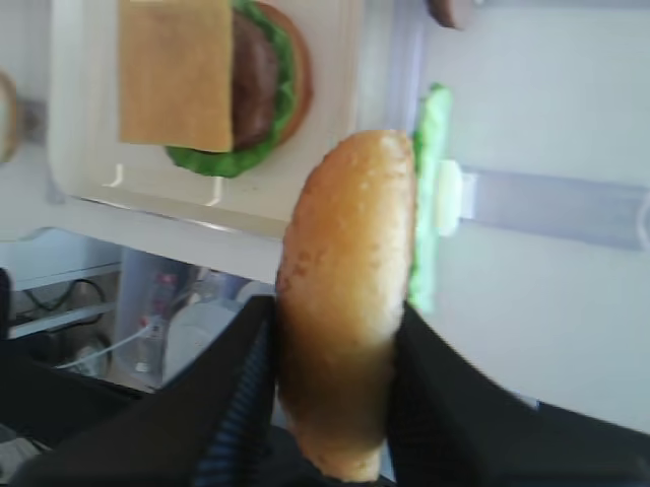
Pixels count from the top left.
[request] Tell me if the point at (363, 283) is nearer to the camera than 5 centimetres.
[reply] No
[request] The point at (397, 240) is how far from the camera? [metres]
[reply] 0.102
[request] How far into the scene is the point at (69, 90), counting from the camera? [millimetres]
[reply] 396
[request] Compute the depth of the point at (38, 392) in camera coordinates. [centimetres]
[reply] 50.6
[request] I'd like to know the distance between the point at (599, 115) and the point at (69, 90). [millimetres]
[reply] 377
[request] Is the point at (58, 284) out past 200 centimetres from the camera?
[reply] No
